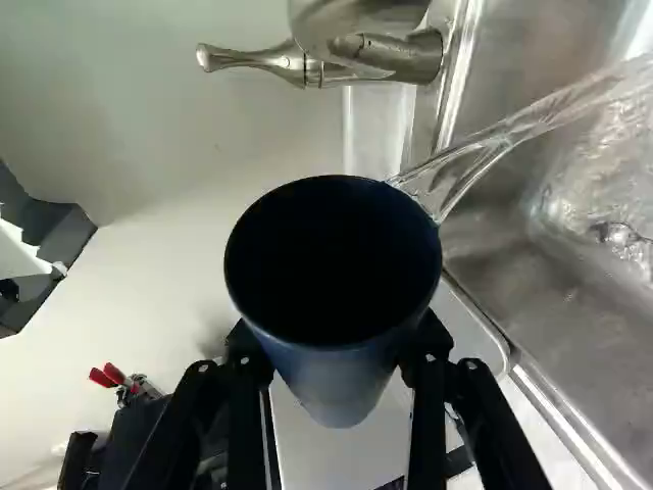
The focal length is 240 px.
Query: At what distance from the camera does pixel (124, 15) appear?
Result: 26.7 centimetres
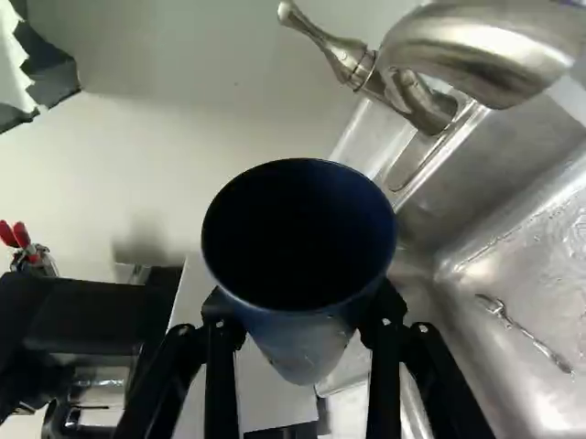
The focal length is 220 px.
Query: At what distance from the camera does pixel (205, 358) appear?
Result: 11.4 centimetres
